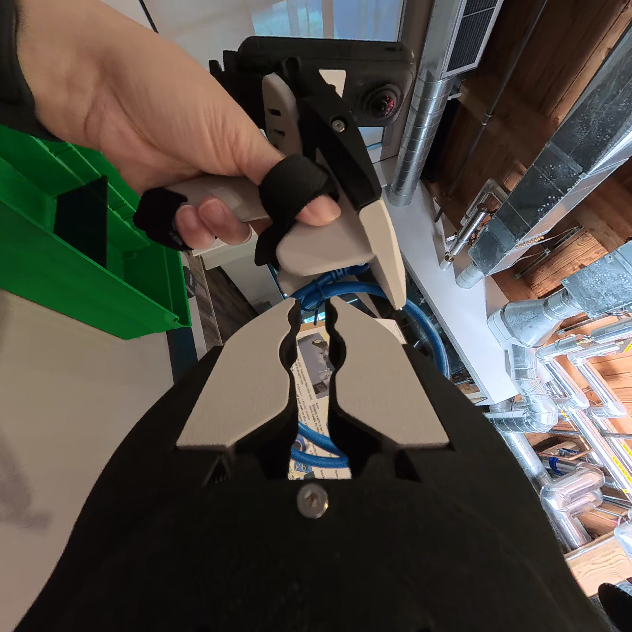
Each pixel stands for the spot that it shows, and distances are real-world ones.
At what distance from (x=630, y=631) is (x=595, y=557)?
1.257 meters

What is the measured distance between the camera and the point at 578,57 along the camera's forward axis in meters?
1.845

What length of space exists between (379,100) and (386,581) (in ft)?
0.776

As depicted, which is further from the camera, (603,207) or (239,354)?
(603,207)

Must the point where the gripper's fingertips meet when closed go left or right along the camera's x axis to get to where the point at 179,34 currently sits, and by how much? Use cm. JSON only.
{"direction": "left", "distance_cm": 101.8}

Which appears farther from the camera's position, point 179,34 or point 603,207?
point 179,34

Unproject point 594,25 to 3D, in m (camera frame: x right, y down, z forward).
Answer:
(1.800, -1.877, 1.715)

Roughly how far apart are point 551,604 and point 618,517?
389.2 cm

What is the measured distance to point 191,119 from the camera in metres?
0.115

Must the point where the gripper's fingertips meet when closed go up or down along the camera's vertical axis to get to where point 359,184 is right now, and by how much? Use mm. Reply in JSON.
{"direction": "up", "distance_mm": 56}

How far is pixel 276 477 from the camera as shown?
279 mm

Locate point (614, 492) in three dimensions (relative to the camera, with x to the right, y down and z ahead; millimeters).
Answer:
(2923, 1735, 2601)

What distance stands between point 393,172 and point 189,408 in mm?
4115

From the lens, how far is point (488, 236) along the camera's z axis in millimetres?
2290

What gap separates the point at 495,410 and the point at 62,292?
385.8 centimetres

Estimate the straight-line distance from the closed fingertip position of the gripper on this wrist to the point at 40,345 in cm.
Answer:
33.6

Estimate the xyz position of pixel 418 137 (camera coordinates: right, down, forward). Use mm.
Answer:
(1017, -1779, 2637)

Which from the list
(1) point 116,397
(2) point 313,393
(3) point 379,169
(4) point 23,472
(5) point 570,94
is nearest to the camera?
(4) point 23,472

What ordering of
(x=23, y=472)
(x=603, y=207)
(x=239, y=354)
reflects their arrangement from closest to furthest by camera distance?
(x=239, y=354) → (x=23, y=472) → (x=603, y=207)

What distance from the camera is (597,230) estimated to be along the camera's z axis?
1879 mm

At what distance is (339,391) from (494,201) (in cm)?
304.8

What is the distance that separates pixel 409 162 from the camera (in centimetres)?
291.3

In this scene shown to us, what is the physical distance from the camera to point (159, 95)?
0.363 ft

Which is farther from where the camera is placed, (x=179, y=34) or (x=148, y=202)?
(x=179, y=34)

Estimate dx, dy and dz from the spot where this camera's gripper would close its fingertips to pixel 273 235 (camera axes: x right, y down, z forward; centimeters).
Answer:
(-2.6, -4.5, 2.6)

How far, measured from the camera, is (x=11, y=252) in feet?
0.778

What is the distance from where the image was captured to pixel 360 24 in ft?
7.649
